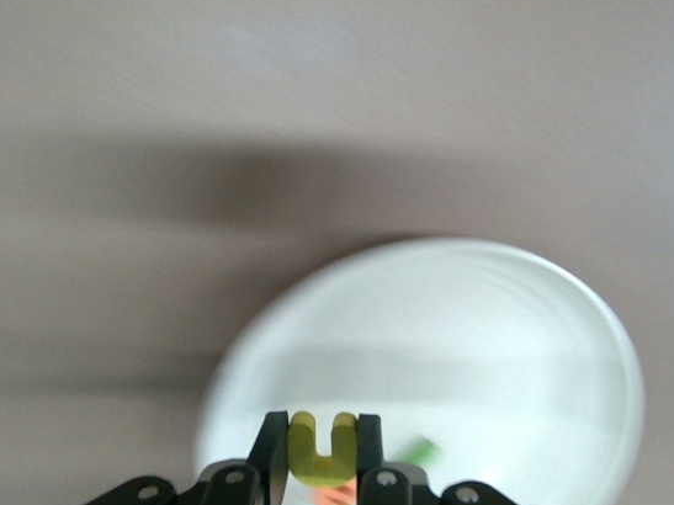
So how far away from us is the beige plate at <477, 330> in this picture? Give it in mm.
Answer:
218
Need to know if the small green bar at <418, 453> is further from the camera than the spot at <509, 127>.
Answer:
yes
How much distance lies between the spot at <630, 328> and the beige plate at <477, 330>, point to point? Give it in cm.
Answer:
8.3
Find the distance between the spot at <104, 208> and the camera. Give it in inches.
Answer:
7.6
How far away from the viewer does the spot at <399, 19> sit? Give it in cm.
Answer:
18.5
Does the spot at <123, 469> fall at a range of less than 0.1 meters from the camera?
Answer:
no
